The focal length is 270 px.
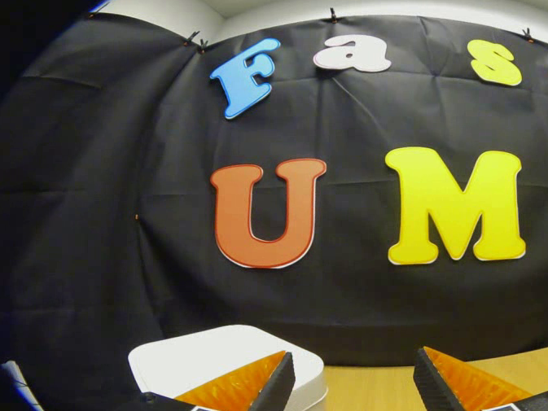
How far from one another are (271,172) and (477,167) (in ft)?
1.65

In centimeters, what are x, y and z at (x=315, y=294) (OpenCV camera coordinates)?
(8.6, 22.4, 54.6)

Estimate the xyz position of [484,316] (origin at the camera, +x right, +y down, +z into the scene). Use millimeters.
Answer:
(456, 278, 387)

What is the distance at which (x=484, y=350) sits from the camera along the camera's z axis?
1.248 ft

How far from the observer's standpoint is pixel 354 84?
645 mm

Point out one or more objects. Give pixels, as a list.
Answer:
- white desktop bin (224, 357)

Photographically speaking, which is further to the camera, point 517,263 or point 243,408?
point 517,263

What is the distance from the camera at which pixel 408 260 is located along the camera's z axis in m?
0.48

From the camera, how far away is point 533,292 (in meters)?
0.34

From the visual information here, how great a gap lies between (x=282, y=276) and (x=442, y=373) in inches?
20.48

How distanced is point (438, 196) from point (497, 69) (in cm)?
58.6

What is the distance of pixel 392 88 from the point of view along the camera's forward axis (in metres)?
0.60

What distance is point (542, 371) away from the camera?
0.22 metres

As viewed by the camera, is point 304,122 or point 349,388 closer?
point 349,388

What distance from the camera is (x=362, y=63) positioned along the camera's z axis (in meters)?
0.66

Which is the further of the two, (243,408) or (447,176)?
(447,176)

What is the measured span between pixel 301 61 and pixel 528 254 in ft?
3.00

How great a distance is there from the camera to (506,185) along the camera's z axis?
1.381 ft
